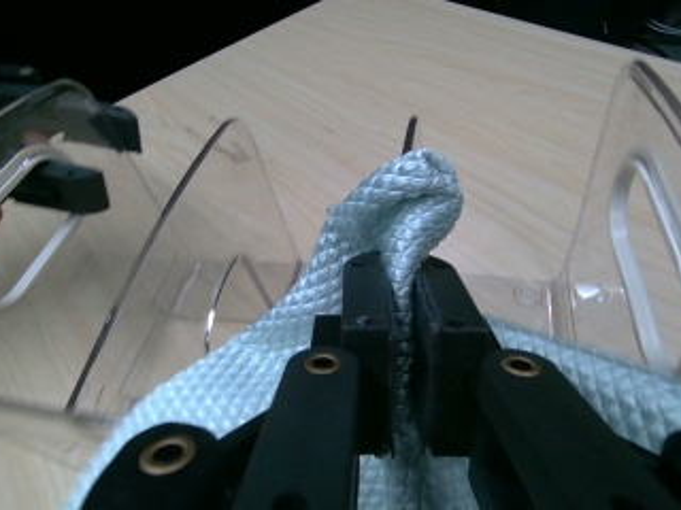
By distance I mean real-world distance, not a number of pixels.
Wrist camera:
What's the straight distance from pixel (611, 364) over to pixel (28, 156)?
230 millimetres.

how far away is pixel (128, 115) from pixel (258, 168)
153 millimetres.

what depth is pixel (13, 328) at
310 millimetres.

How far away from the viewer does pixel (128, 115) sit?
237 millimetres.

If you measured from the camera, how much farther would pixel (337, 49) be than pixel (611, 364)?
422 millimetres.

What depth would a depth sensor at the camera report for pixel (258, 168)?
385 millimetres.

